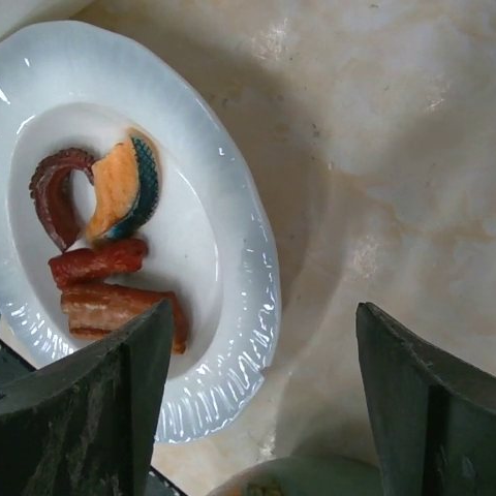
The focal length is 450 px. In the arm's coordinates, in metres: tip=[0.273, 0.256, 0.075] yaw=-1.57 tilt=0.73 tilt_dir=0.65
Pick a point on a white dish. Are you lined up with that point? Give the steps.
White dish: at (70, 83)
Where the gripper would land, going straight down: (331, 259)
Error right in the picture ≈ -0.110 m
Error up in the picture ≈ 0.074 m
Picture right, in the arm's axes = (cos(yaw), sin(yaw)) = (cos(-1.57), sin(-1.57)) = (0.001, -1.000)
Picture up, in the arm's axes = (-sin(yaw), cos(yaw)) = (1.000, 0.001)
Move = error right × picture right + error up × picture up = -0.110 × (0.001, -1.000) + 0.074 × (1.000, 0.001) = (0.074, 0.110) m
New position = tip + move = (0.273, 0.256) + (0.074, 0.110) = (0.347, 0.366) m
Distance to move = √(0.074² + 0.110²) = 0.133 m
Lined up (within 0.02 m)? 0.133 ≥ 0.02, so no
